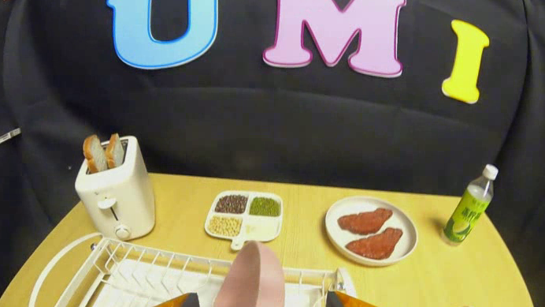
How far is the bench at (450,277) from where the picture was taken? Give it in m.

0.360

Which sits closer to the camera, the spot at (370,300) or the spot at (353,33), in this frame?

spot at (370,300)

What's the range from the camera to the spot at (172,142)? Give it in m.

0.686

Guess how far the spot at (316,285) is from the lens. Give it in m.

0.354

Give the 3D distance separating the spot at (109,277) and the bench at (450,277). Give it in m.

0.641

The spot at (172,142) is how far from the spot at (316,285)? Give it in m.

0.558

